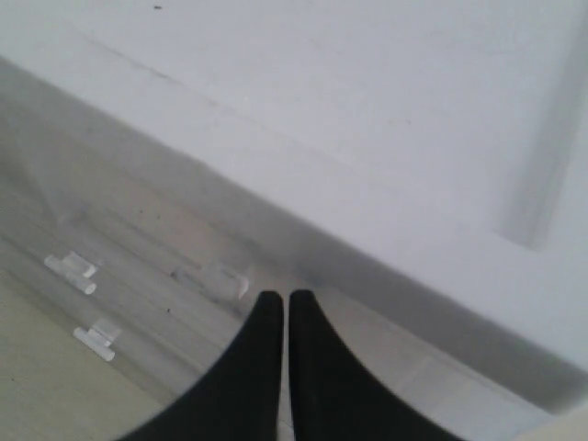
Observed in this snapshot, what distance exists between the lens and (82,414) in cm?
27.7

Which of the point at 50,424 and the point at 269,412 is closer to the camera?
the point at 269,412

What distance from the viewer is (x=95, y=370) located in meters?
0.294

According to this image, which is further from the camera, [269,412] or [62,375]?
[62,375]

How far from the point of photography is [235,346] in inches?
3.44

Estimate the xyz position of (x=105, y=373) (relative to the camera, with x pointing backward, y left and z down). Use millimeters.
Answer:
(-294, 120, 110)

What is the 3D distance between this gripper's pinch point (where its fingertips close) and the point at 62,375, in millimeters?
239

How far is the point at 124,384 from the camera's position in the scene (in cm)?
29.0

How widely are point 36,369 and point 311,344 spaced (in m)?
0.277

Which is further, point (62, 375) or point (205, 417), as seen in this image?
point (62, 375)

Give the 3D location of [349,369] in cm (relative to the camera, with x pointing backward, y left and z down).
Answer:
(-8.0, -1.0, 2.9)

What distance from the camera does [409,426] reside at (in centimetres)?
6.2

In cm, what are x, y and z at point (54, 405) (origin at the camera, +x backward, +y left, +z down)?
(-28.0, 14.6, 12.5)

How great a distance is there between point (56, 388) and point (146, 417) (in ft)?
0.203

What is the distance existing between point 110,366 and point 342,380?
0.265 meters

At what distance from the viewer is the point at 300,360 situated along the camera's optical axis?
8.4cm

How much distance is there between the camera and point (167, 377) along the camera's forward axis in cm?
29.1

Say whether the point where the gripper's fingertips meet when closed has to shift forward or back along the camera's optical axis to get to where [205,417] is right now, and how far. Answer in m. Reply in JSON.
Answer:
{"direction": "back", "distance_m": 0.057}

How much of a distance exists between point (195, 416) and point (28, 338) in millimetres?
297

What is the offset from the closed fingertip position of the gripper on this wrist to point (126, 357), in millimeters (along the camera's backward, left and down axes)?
(-179, 108, 70)

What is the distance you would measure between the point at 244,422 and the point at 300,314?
0.040 meters

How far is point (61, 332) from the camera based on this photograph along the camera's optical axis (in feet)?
1.014

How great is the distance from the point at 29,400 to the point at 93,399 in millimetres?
38

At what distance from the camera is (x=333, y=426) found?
0.202ft
